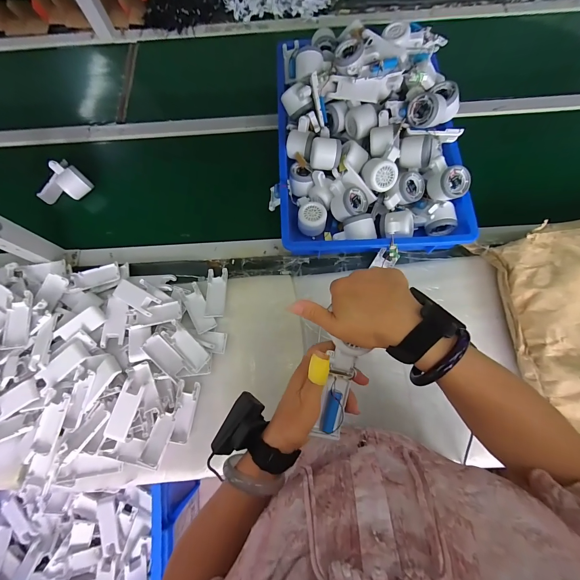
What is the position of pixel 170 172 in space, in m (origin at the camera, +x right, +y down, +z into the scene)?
(-0.309, -0.305, 0.747)

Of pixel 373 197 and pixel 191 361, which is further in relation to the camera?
pixel 373 197

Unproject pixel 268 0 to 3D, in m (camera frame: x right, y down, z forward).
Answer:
(-0.060, -0.810, 0.806)

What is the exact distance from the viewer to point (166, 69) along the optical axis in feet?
2.554

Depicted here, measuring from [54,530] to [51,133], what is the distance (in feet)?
2.973

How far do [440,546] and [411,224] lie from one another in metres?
0.497

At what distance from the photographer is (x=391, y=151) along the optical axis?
55.2cm

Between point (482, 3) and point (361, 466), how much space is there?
121.8cm

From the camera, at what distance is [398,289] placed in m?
0.288

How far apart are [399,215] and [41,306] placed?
686mm

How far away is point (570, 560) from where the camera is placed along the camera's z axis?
0.179 m

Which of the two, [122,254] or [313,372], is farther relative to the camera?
[122,254]

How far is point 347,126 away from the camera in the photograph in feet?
2.009

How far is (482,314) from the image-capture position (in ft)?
1.813

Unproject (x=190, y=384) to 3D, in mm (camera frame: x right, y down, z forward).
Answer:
(-186, 178, 539)

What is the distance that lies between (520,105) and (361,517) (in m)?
0.916

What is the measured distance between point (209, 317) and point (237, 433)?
0.274m

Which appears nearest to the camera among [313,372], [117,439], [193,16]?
[313,372]

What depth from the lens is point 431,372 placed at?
0.262 meters

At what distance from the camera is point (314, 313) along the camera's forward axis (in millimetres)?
309

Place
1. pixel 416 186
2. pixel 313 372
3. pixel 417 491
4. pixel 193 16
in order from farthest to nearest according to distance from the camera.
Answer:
1. pixel 193 16
2. pixel 416 186
3. pixel 313 372
4. pixel 417 491

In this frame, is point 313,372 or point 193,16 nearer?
point 313,372

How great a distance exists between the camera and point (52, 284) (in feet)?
1.833
